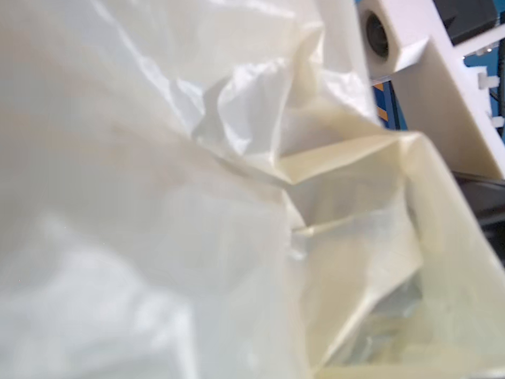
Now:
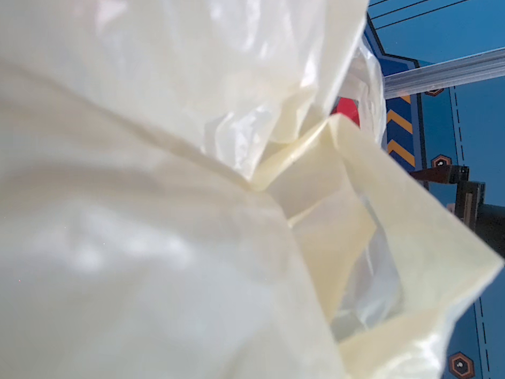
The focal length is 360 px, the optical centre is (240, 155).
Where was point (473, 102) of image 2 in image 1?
hidden
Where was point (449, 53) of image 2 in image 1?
hidden
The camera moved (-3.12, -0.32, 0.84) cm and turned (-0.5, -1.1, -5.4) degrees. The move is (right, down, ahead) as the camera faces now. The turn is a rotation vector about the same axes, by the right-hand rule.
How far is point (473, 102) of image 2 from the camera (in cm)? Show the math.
Same point in image 1: hidden, so can't triangulate
Depth by eye: about 85.6 cm
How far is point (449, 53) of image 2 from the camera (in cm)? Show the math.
Same point in image 1: hidden, so can't triangulate
Depth by eye: about 86.5 cm
